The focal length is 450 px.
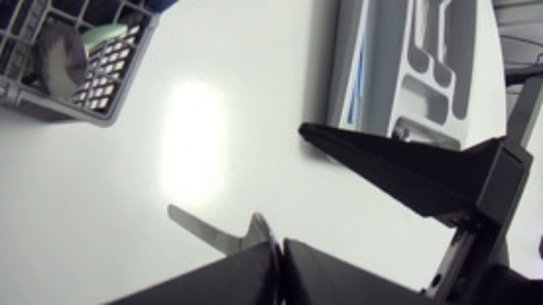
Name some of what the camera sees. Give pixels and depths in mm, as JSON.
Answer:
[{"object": "grey drawer organizer", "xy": [408, 12], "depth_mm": 495}]

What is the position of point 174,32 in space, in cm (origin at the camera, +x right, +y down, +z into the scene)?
(-8.1, -9.9, 35.6)

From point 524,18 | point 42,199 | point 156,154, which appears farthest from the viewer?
point 524,18

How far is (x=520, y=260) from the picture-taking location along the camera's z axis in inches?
38.36

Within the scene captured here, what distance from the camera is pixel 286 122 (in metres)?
0.44

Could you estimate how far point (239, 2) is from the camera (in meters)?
0.40

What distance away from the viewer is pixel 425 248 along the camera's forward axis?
2.071 ft

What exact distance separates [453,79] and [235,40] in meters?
0.34

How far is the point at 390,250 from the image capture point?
0.57 metres

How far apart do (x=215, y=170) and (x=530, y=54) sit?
4.686 feet

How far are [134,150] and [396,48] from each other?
32.2 cm

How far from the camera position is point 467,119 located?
2.028 ft

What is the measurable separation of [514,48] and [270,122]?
1.29 meters

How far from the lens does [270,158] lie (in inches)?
16.84

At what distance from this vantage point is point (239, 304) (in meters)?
0.06

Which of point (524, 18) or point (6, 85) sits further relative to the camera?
point (524, 18)

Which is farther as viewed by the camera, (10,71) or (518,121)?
(518,121)

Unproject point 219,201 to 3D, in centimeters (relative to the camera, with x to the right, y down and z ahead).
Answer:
(-4.6, 4.4, 39.2)
